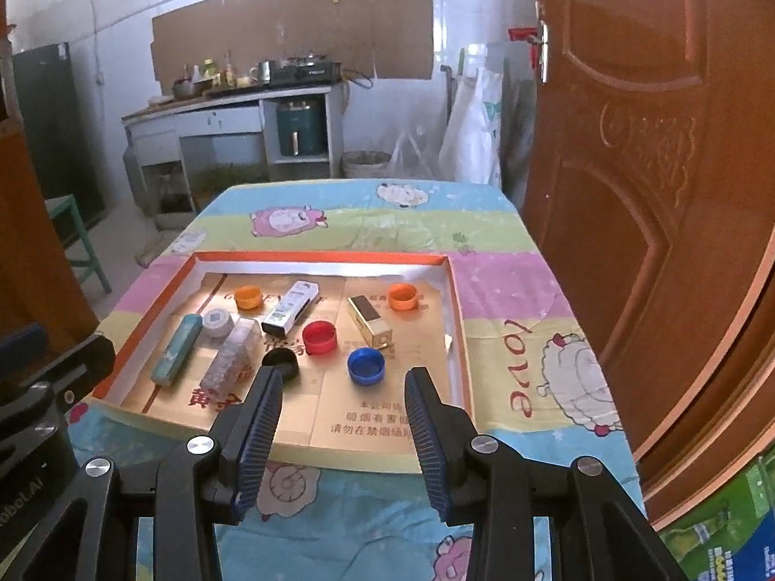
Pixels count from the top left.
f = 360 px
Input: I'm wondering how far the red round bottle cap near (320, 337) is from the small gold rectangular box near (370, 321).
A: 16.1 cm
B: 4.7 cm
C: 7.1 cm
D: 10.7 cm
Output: B
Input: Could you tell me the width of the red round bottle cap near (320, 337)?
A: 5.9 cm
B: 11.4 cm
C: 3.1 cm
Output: C
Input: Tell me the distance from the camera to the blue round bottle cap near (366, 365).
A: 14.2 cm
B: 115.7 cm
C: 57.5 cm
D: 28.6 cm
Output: D
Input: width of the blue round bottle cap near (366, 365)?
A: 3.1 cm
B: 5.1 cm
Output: A
